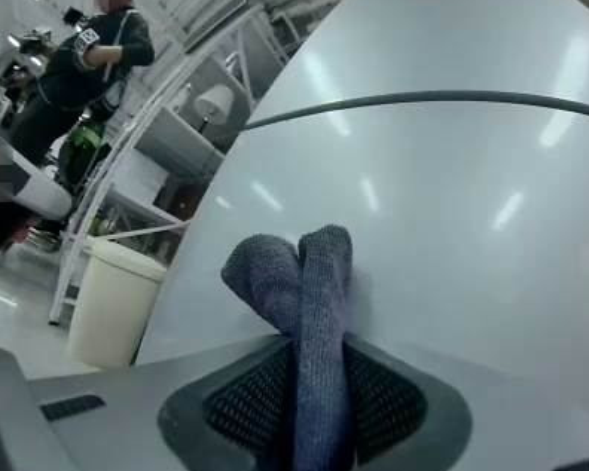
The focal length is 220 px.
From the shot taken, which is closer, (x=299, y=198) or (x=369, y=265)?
(x=369, y=265)

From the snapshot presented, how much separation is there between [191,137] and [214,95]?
0.936 feet

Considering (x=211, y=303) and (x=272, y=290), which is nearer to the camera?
(x=272, y=290)

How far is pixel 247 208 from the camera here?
20.9 cm

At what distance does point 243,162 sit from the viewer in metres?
0.249

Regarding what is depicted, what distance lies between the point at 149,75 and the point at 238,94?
367.7 centimetres

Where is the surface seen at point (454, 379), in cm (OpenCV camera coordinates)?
(7.4, 7.0, 8.1)

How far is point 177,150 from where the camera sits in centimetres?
123.2

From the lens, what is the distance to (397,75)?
0.175m

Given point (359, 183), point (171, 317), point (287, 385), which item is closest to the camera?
point (287, 385)

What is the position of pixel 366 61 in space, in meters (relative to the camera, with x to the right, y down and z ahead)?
(0.080, -0.204, 0.213)

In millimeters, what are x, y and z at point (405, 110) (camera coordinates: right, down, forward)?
(88, -101, 153)

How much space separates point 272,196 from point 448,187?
0.450 ft

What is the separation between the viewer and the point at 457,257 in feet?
0.331

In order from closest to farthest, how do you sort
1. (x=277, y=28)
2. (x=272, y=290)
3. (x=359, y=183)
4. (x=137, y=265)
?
1. (x=272, y=290)
2. (x=359, y=183)
3. (x=137, y=265)
4. (x=277, y=28)

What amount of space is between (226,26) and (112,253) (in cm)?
251.6

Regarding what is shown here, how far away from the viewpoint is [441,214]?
11.3 centimetres

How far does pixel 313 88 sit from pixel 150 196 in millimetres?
1317

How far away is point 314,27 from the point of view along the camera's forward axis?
4.800 feet

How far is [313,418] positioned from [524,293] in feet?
0.370

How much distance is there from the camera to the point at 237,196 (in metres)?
0.227

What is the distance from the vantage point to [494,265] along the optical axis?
3.48 inches

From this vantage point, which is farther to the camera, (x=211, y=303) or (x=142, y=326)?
(x=142, y=326)
